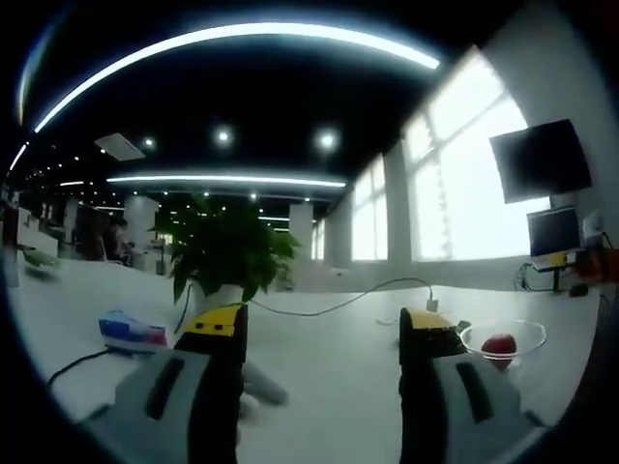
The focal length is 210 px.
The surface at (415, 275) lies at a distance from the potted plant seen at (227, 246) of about 88.2 inches.
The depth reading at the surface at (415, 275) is 83.4 inches.
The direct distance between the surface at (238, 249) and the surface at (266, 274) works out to 3.4 inches.
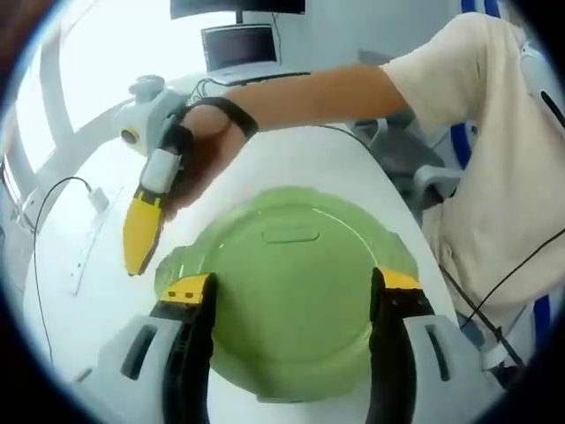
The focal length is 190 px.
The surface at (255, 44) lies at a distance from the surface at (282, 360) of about 39.7 inches.
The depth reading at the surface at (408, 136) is 40.3 inches.
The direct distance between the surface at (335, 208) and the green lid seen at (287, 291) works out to 3.1 inches.
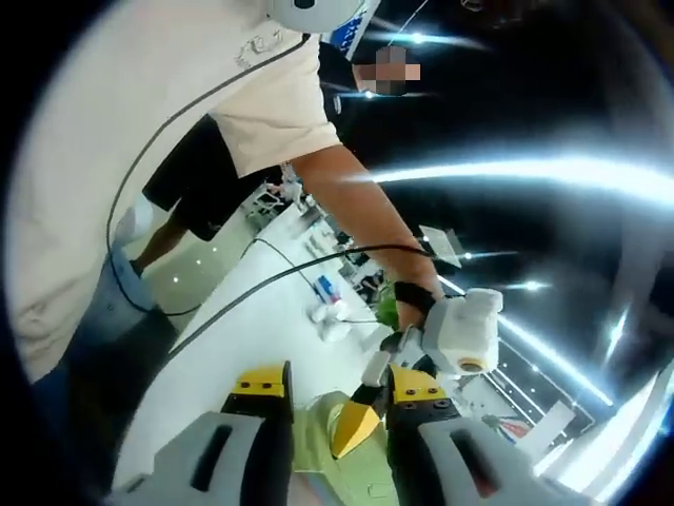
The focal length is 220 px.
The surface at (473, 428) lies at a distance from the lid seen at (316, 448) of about 4.7 inches.
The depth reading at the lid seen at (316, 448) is 4.5 inches.
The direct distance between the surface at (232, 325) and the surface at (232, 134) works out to 9.9 inches.
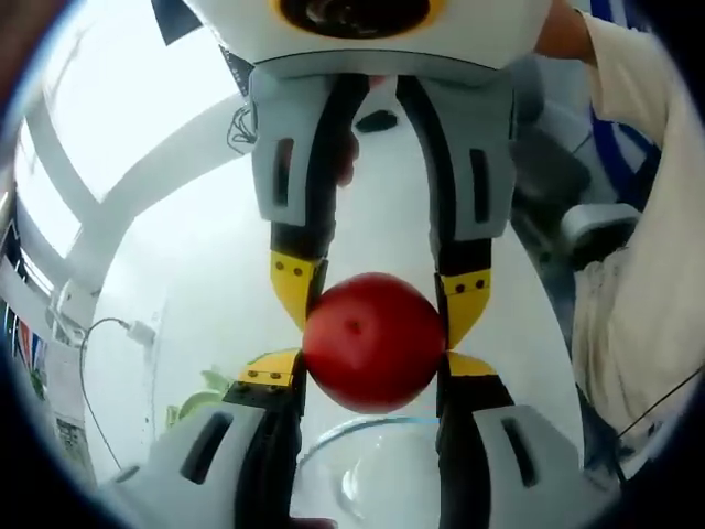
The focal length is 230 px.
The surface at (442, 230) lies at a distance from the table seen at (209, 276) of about 14.3 inches.
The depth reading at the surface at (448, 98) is 2.5 inches.
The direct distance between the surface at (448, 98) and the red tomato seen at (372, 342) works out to 3.9 inches.
